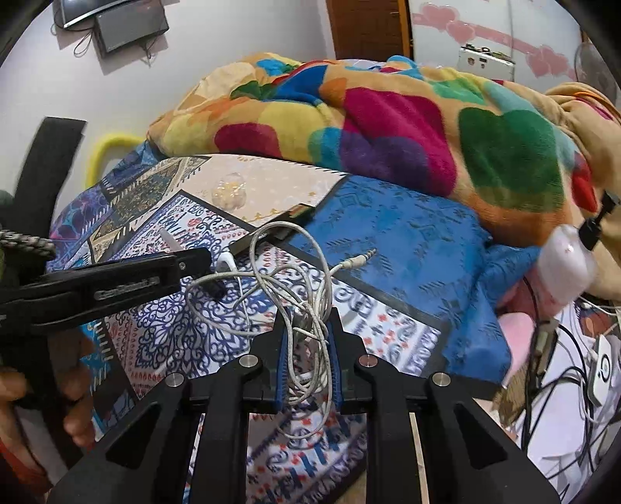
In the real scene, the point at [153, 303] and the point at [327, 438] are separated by 17.0 cm, point to point.
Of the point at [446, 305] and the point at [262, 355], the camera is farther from the point at [446, 305].
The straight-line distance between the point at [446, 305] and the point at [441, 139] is 19.9 cm.
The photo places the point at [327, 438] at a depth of 9.7 cm.
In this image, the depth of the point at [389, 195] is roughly 19.9 cm.
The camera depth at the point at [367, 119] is 25.3 cm.
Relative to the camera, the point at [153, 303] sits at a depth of 17.4 cm.
